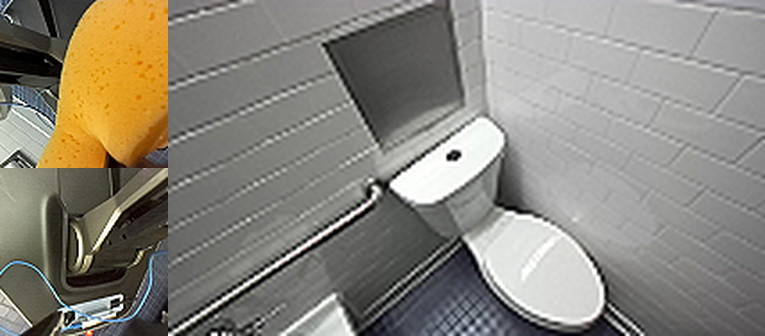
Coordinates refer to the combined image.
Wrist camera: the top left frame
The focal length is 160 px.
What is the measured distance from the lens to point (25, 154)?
1016 mm

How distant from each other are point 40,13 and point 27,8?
5.8cm

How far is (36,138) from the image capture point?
1.107 meters

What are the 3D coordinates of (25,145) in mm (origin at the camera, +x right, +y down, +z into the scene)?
(-387, 413, 1059)

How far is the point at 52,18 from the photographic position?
1.667 feet

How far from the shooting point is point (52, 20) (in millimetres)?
508

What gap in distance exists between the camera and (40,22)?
504mm

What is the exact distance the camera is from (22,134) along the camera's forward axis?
3.665 feet

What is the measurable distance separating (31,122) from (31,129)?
6.5 cm

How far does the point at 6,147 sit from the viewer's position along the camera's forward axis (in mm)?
1038

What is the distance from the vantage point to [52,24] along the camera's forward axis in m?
0.507

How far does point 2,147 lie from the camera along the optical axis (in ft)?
3.398

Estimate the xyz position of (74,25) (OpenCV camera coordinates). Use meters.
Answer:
(-0.028, -0.171, 0.463)

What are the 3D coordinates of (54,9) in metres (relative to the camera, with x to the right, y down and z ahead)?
(-0.092, -0.233, 0.496)
